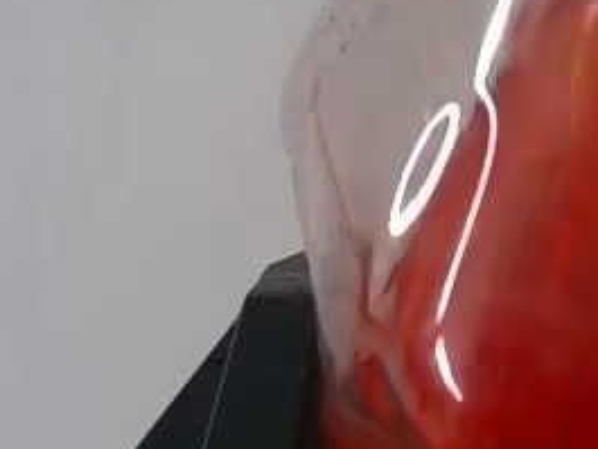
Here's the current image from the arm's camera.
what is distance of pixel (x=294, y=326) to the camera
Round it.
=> 7 centimeters
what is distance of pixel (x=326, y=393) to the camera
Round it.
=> 7 centimeters
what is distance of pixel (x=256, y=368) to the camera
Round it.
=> 7 centimeters
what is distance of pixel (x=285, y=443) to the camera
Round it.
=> 7 centimeters
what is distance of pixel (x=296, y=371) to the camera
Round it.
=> 7 centimeters
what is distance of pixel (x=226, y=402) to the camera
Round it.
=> 7 centimeters
